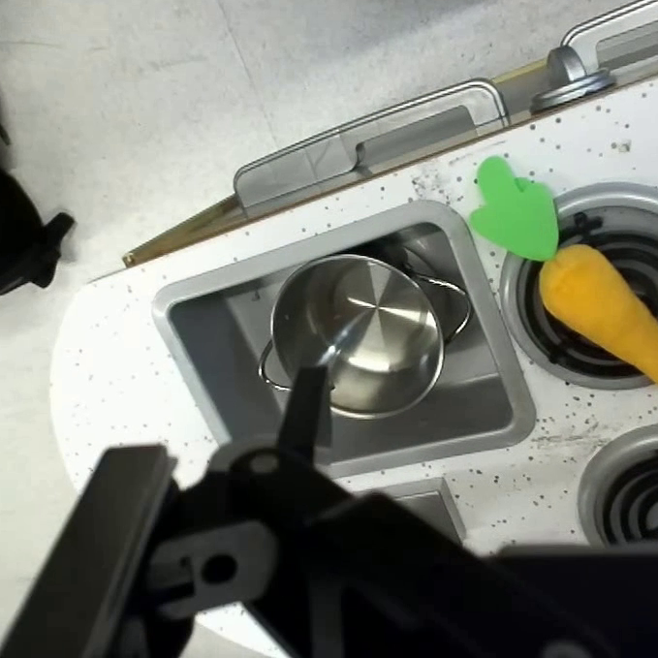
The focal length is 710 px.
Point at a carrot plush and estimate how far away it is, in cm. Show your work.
Location: (590, 300)
Opposite edges: (546, 310), (605, 258)
Size in the image = sqrt((605 - 546)**2 + (310 - 258)**2) = 79 px
Actual size ~ 4.4 cm
Distance = focal length * actual size / size in the image = 710 * 4.4 / 79 = 39.5 cm
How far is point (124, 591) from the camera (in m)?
0.082
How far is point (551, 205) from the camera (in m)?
0.409
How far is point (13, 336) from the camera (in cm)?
135.3
